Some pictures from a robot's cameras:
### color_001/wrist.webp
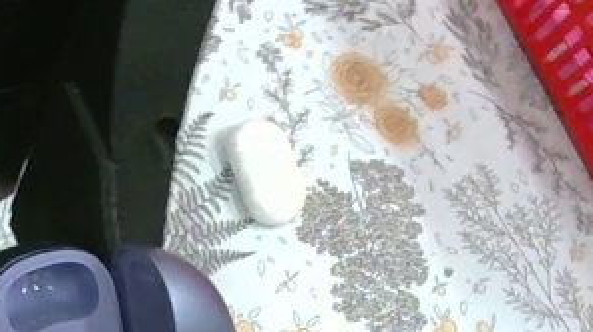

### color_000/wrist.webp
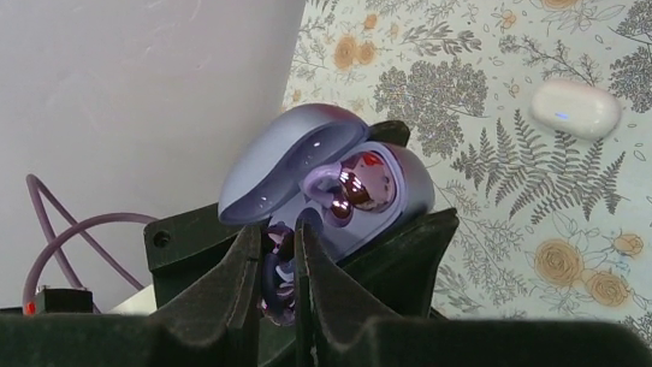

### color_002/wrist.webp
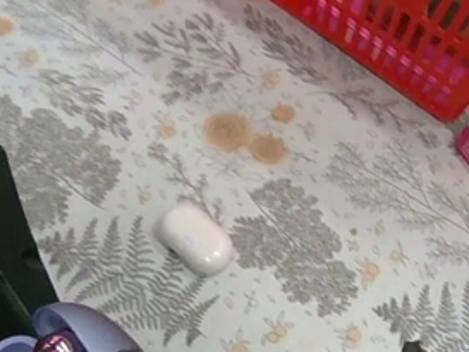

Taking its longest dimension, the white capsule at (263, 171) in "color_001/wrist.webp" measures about 7 cm.
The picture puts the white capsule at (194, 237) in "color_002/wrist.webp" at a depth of 55 cm.
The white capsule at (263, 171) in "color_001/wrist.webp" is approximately 4 cm in width.
